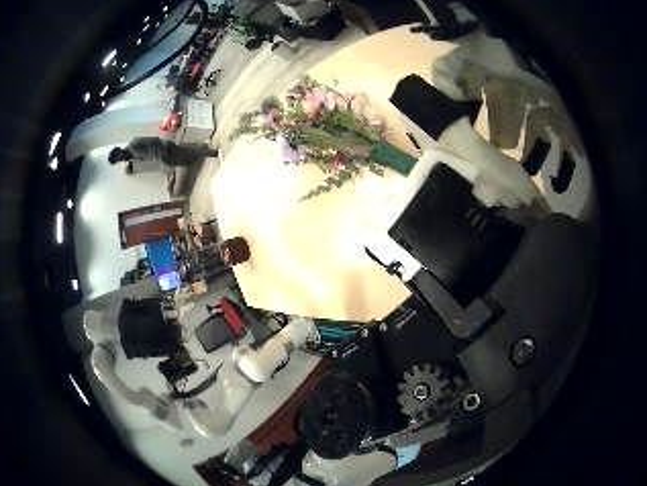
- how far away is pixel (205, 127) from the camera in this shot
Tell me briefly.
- It's about 1.654 m away.
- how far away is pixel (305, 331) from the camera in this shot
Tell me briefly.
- It's about 0.578 m away.
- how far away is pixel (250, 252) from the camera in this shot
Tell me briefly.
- It's about 0.634 m away.
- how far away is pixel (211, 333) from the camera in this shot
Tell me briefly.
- It's about 1.633 m away.
